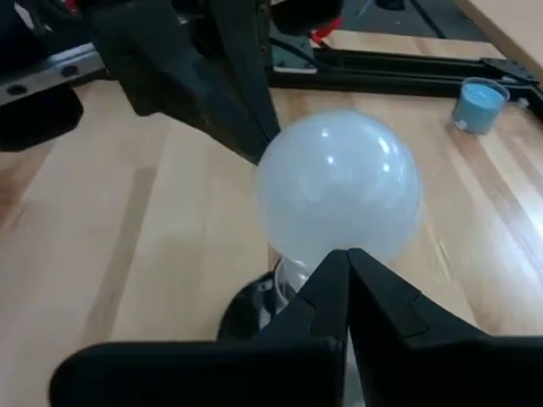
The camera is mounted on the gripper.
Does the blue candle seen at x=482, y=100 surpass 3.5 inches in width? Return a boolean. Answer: false
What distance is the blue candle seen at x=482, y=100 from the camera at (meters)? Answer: 0.394 meters
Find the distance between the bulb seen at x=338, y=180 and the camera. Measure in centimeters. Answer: 12.2 centimeters
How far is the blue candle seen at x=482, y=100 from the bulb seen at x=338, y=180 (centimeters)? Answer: 33.5 centimeters
